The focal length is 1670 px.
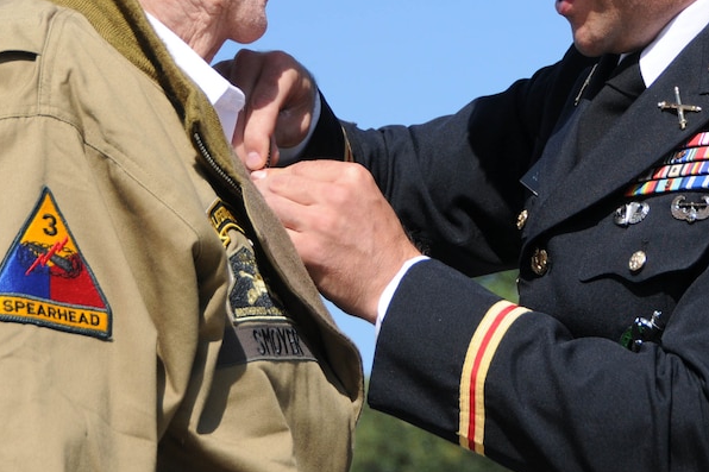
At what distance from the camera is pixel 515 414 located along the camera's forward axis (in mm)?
3045

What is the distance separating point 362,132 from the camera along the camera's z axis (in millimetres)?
4493

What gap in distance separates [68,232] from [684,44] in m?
1.68

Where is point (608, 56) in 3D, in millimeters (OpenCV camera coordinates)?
(608, -430, 3958)

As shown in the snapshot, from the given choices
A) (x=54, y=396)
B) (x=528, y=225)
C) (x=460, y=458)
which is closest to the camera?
(x=54, y=396)

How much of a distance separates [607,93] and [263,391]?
1339 millimetres

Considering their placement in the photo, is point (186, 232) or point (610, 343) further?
point (610, 343)

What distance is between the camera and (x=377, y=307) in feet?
10.6

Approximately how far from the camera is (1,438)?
2.28 meters

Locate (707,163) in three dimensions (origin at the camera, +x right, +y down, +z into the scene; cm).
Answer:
(71, -14, 331)

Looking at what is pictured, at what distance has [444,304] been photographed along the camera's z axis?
317 centimetres

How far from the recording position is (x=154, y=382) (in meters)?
2.49

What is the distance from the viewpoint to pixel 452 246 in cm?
431

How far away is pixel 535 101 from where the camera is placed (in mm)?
4327

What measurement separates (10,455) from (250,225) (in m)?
0.84

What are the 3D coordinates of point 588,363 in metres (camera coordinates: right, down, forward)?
(0.43, 0.23, 3.04)

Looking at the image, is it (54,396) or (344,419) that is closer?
(54,396)

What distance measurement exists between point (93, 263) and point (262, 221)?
1.79ft

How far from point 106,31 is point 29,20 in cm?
26

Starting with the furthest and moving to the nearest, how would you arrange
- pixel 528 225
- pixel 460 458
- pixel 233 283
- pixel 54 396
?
pixel 460 458 → pixel 528 225 → pixel 233 283 → pixel 54 396

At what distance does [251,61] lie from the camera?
394 cm

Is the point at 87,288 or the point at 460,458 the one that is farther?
the point at 460,458

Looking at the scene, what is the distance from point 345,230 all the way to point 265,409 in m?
0.56
